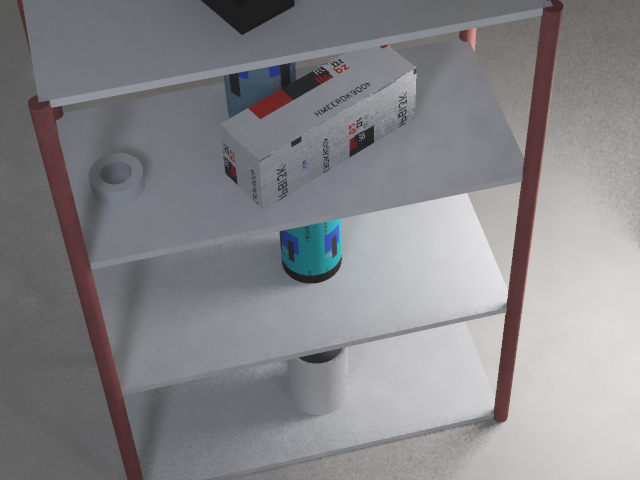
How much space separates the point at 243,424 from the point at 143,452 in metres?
0.128

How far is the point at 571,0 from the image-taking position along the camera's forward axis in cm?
225.1

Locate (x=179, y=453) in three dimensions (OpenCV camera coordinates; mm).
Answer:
(-173, 263, 1718)

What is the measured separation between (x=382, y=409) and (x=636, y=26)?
32.68 inches

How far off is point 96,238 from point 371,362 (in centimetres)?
54.0

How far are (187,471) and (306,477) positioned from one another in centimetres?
14.5

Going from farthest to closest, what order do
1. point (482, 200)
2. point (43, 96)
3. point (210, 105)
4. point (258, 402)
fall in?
1. point (482, 200)
2. point (258, 402)
3. point (210, 105)
4. point (43, 96)

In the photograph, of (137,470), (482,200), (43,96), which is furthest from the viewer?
(482,200)

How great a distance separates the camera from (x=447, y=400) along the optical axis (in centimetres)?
175.6

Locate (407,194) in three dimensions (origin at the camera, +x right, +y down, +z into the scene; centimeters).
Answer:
(8.7, -4.5, 139.2)

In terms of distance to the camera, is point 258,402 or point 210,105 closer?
point 210,105

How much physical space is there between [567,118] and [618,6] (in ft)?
0.894

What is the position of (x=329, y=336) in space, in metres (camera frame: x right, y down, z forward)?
(0.011, 0.108, 1.554)

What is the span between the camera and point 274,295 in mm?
1593

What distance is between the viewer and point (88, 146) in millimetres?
1448

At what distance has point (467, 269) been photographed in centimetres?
160.9

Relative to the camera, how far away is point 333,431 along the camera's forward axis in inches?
68.18

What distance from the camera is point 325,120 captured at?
1360 millimetres

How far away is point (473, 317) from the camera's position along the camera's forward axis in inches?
61.86

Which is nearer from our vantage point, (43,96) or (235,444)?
(43,96)

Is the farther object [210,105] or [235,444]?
[235,444]

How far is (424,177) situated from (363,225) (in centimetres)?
26.0

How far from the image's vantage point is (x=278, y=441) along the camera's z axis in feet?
5.659
